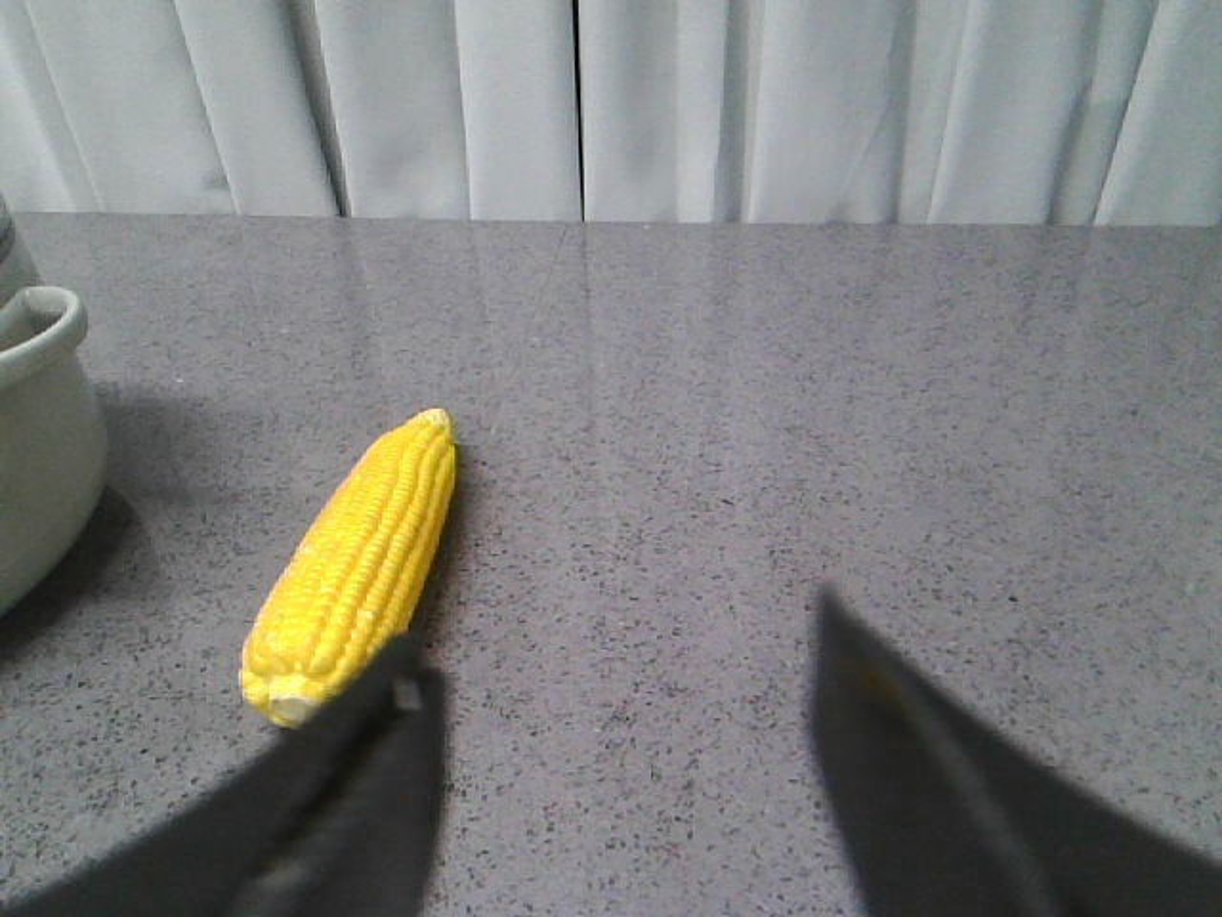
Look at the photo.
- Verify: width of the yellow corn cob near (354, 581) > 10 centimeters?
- No.
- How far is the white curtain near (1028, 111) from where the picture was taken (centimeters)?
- 68.0 centimeters.
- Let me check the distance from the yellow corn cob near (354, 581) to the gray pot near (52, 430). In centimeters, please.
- 14.4 centimeters.
